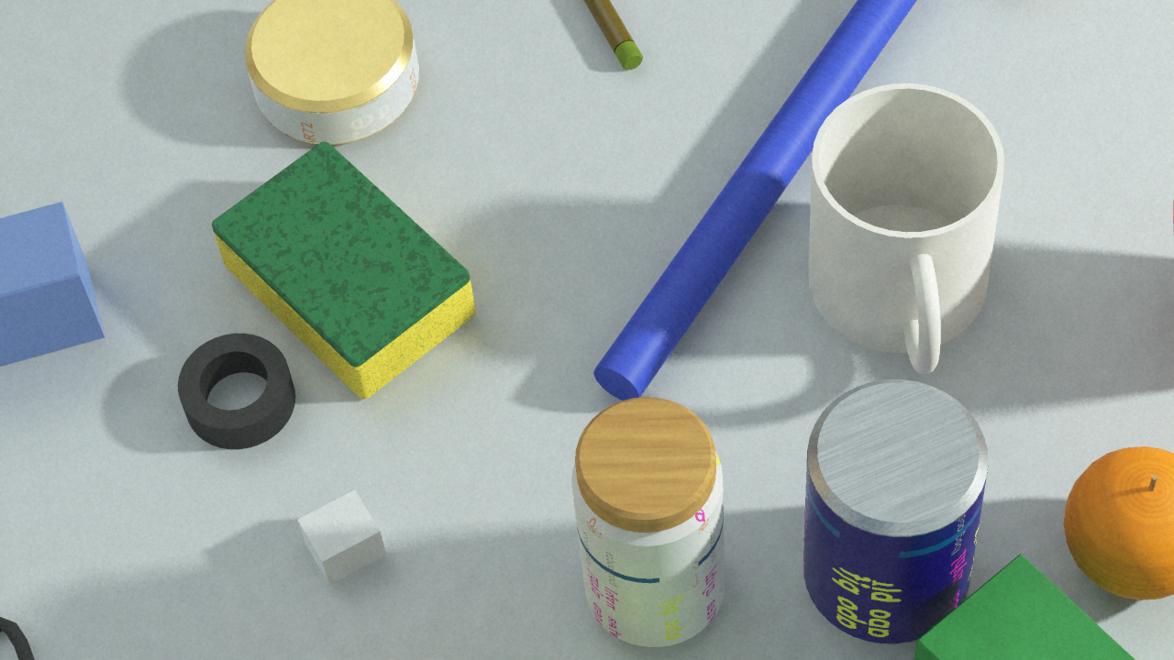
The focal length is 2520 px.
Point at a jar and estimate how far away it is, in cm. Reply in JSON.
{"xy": [650, 521], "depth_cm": 101.2}
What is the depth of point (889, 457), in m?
1.031
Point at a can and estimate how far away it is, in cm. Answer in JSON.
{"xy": [332, 67], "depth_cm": 125.3}
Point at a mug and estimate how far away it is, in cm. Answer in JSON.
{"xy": [903, 186], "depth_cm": 121.4}
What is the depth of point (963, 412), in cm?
104.1
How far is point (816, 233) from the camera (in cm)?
115.5
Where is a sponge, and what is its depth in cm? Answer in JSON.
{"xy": [345, 269], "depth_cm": 118.6}
